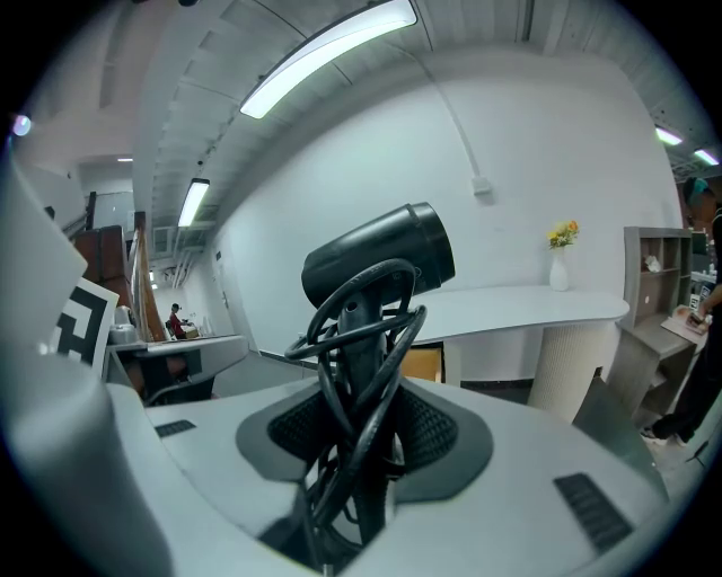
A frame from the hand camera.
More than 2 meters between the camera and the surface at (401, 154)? no
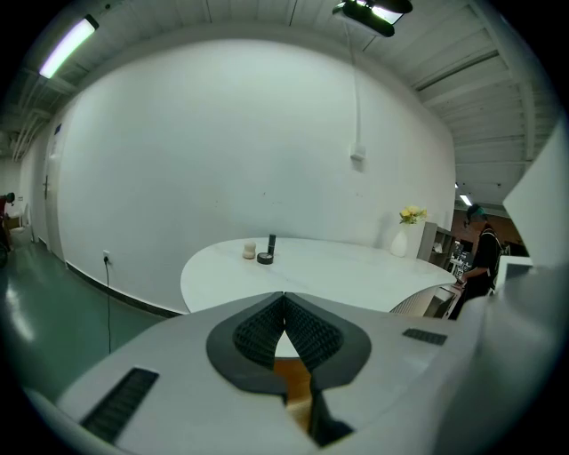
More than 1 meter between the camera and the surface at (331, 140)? no
